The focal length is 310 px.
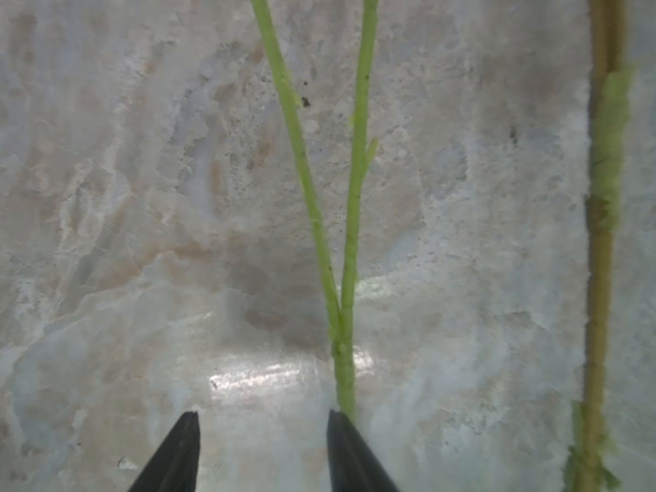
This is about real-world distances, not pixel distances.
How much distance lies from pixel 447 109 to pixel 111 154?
0.423 ft

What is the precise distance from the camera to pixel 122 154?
107 mm

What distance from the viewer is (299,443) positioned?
0.444 feet

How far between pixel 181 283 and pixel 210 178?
4.2cm

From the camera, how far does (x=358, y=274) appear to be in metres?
0.129

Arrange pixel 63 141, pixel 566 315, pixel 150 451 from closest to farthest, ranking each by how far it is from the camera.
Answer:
pixel 63 141 → pixel 150 451 → pixel 566 315

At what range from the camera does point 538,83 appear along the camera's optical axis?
131 mm

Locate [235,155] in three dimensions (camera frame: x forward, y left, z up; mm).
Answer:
(115, 37, 33)

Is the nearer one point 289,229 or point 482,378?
point 289,229

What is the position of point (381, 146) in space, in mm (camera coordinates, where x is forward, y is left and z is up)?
(124, -19, 35)

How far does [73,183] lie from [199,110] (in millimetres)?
58

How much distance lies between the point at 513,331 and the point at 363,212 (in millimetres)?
77

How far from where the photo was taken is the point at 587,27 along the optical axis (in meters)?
0.131

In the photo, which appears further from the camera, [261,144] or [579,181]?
[579,181]

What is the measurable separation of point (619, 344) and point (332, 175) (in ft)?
0.435

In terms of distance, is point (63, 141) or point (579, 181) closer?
point (63, 141)

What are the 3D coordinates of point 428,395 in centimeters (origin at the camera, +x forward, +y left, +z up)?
(14.2, -4.1, -6.0)

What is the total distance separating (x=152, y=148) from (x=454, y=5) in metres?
0.120

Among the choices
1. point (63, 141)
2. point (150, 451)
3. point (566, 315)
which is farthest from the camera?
point (566, 315)

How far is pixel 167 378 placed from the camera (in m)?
0.122

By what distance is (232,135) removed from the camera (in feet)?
0.374

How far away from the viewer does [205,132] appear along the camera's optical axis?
4.42 inches

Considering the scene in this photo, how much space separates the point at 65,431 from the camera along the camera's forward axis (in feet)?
0.382
